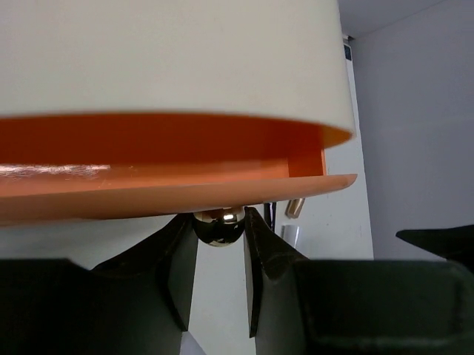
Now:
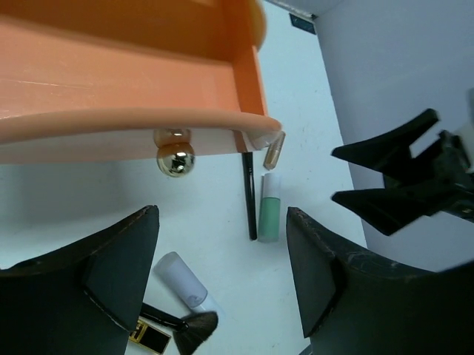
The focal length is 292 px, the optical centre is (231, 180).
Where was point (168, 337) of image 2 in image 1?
out of view
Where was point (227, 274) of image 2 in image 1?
[235, 339]
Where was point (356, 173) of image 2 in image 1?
[375, 214]
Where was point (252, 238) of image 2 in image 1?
hidden
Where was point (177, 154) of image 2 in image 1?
moved
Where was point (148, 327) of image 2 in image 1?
out of view
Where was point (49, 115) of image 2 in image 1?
moved
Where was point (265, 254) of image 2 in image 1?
hidden
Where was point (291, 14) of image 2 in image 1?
hidden
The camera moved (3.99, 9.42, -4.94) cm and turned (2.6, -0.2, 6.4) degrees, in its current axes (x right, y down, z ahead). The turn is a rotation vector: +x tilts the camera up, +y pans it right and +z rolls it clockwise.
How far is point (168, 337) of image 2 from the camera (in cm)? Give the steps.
Same point in image 1: out of view, so can't triangulate
Estimated depth ~ 34.0 cm
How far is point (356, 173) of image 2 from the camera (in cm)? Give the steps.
Same point in image 1: (375, 214)
Lens distortion: small
Corrected for the turn = (375, 214) rotated by (-2.6, 0.2, -6.4) degrees = (381, 211)
Parallax in y = 211 - 173 = 38 px
Pixels from centre = 211 - 180 = 31 px
Depth = (focal length * move down - pixels from centre * move ahead) / parallax = (292 * 9.42 - 31 * (-4.94)) / 38 = (2750.64 - (-153.14)) / 38 = 2903.78 / 38 = 76.4 cm
